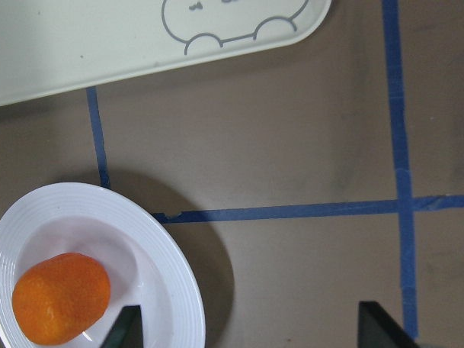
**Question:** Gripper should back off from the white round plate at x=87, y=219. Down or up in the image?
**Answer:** down

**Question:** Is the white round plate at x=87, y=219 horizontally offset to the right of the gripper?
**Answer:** no

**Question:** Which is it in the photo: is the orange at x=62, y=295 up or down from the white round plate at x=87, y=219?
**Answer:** down

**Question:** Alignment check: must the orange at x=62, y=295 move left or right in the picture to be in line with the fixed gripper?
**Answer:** right

